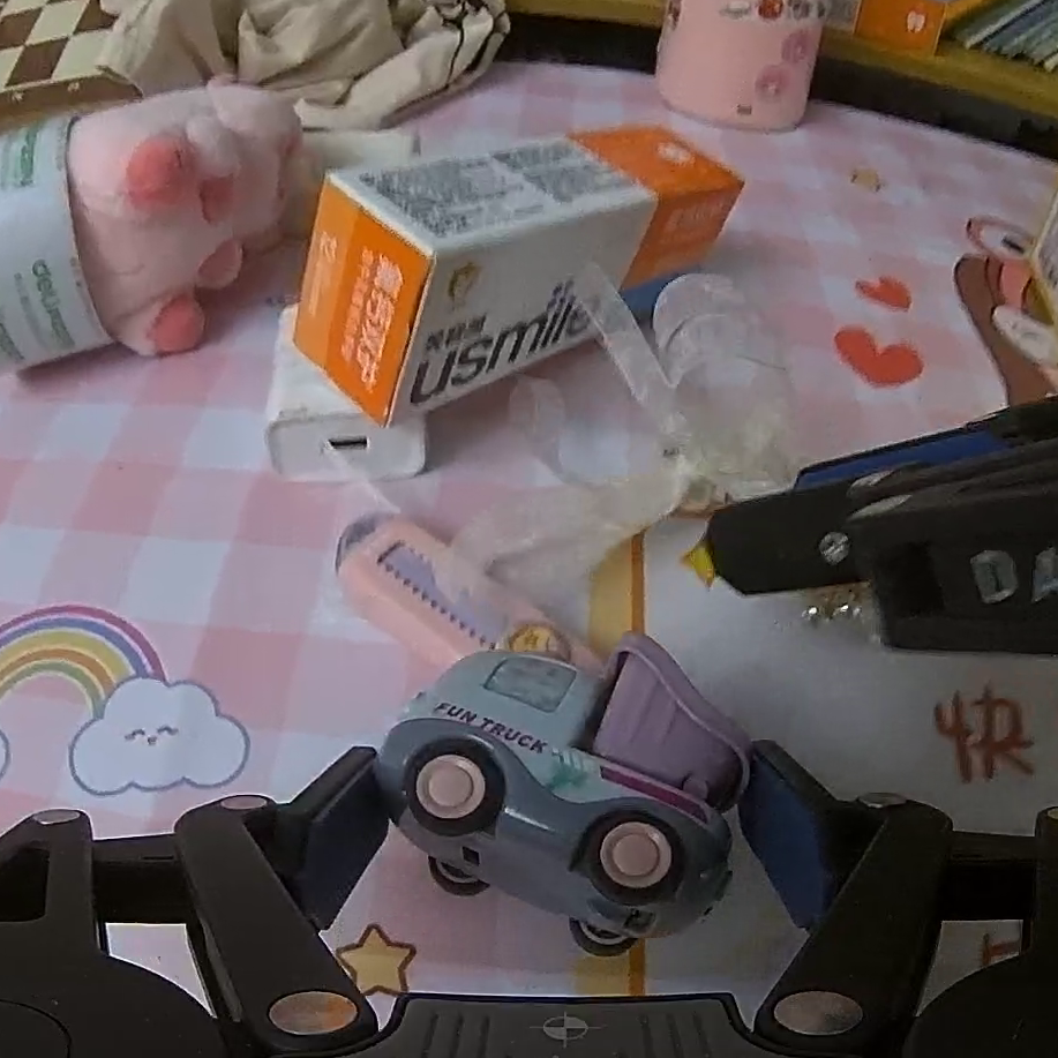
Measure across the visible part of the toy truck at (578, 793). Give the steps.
Actual size: about 5.6 cm
Endpoints: (455, 664), (698, 920)
Size in the image = sqrt((698 - 455)^2 + (920 - 664)^2) = 353 px
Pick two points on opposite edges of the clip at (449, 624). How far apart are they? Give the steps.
Actual size: about 2.5 cm
Endpoints: (423, 661), (487, 573)
Size in the image = sqrt((487 - 423)^2 + (661 - 573)^2) = 109 px
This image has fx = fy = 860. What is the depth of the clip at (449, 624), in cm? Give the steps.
Distance from the camera = focal length * actual size / size in the image = 860 * 2.5 / 109 = 19.7 cm
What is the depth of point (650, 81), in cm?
44.9
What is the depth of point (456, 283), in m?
0.186
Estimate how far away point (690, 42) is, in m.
0.389
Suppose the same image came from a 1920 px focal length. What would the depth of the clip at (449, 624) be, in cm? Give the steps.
Distance from the camera = focal length * actual size / size in the image = 1920 * 2.5 / 109 = 44.0 cm
